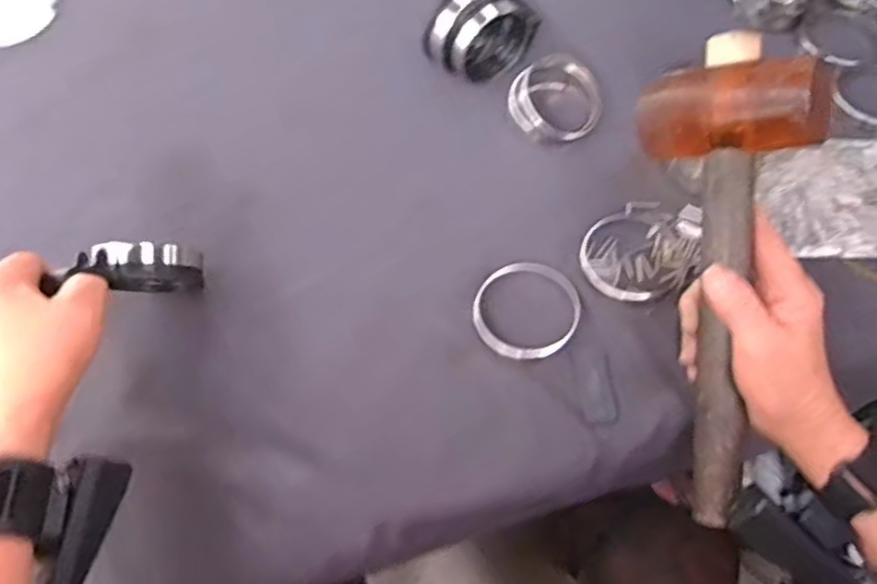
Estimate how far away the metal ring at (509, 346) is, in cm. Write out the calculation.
Endpoints: (470, 312), (582, 312)
Physical span ~ 7.8 cm
Apparent span = 582 - 470 = 112 px
Focal length ~ 680 px
Depth = focal length * physical span / apparent span = 680 * 7.8 / 112 = 47.4 cm
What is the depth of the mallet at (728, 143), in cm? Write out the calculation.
Endpoints: (820, 59), (701, 526)
Physical span ~ 29.4 cm
Apparent span = sqrt((820 - 701)**2 + (526 - 59)**2) = 482 px
Depth = focal length * physical span / apparent span = 680 * 29.4 / 482 = 41.5 cm
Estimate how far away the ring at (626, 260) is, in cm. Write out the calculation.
Endpoints: (577, 260), (687, 260)
Physical span ~ 8.0 cm
Apparent span = 687 - 577 = 110 px
Depth = focal length * physical span / apparent span = 680 * 8.0 / 110 = 49.5 cm
